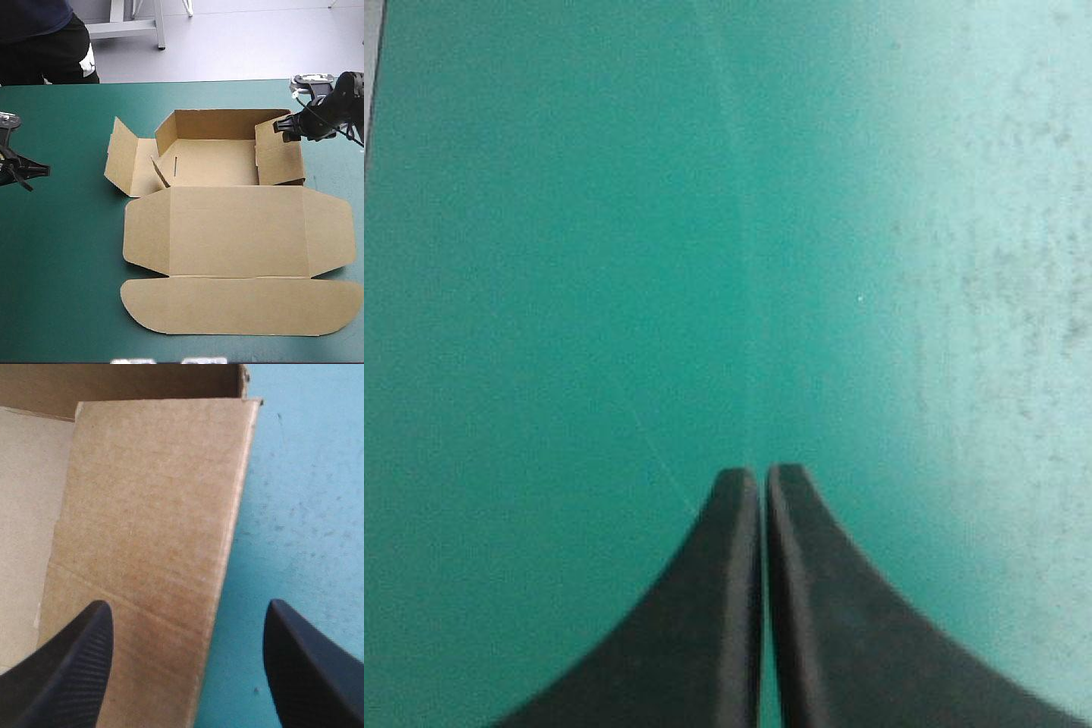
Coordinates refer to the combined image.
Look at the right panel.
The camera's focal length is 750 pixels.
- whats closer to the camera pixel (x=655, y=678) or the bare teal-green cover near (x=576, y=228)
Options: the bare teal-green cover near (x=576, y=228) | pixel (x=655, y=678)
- pixel (x=655, y=678)
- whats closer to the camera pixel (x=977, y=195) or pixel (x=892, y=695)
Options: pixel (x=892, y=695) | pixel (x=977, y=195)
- pixel (x=892, y=695)
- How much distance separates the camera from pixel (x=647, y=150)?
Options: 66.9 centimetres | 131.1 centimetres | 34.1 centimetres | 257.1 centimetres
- 34.1 centimetres
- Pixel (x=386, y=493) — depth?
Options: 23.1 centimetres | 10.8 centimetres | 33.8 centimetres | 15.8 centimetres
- 33.8 centimetres
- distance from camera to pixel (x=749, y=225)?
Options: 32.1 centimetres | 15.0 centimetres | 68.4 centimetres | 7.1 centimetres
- 32.1 centimetres
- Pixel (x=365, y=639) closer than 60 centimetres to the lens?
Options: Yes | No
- Yes
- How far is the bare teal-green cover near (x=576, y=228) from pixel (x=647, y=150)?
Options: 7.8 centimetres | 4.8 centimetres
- 4.8 centimetres
